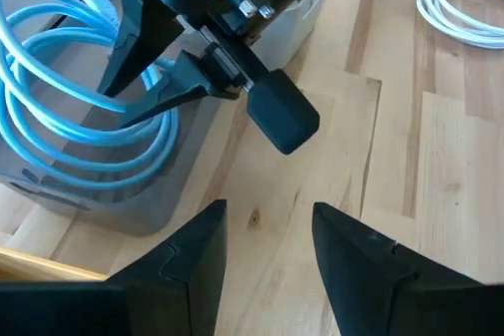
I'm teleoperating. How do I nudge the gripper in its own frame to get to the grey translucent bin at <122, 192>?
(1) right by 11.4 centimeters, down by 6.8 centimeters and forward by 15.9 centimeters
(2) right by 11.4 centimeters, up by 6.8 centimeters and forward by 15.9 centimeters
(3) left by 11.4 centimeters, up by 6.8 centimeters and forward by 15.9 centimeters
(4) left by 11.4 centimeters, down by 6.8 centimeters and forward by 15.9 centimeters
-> (4) left by 11.4 centimeters, down by 6.8 centimeters and forward by 15.9 centimeters
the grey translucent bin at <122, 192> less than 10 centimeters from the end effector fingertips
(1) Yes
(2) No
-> (2) No
